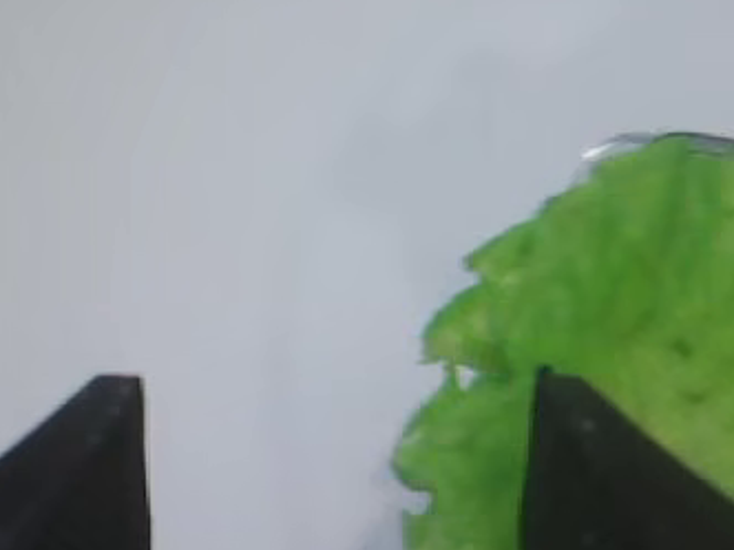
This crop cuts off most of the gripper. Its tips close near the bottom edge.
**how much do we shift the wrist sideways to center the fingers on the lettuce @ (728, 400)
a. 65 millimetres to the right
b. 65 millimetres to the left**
a

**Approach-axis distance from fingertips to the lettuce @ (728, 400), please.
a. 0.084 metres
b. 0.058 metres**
b

